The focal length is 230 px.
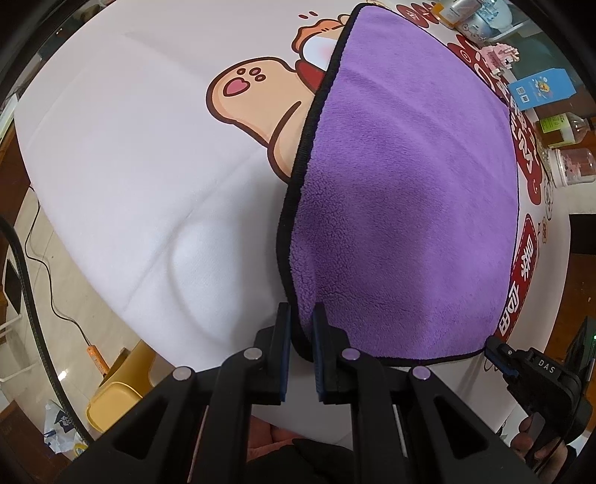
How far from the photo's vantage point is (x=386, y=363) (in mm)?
145

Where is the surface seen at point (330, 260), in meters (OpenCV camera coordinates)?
(0.020, 0.005, 0.131)

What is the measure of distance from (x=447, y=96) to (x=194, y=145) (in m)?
0.241

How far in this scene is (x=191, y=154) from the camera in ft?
0.384

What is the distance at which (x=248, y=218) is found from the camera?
0.416 ft

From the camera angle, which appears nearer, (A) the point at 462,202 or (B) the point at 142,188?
(B) the point at 142,188

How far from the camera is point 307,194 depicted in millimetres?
126

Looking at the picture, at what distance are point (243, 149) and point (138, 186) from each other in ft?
0.225

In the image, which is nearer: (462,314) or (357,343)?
(357,343)

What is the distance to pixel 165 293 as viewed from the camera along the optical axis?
0.118 metres

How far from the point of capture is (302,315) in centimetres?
12.7

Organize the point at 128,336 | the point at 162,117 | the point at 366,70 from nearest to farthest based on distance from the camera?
the point at 162,117, the point at 366,70, the point at 128,336

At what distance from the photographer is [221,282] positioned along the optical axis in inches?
4.93

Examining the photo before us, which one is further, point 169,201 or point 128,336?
point 128,336

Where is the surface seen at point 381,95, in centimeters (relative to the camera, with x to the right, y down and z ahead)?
(6.5, -12.1, 13.7)

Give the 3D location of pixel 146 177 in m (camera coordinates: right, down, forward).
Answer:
(-0.091, -0.045, 0.111)

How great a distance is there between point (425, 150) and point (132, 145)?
21.0 centimetres

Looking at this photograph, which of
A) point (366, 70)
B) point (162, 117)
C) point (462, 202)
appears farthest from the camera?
point (462, 202)

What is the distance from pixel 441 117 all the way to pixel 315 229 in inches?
6.62

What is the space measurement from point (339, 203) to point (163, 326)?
13.0 cm

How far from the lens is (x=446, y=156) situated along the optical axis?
0.502 ft

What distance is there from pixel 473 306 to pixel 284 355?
198 mm

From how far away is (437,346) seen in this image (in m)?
0.161
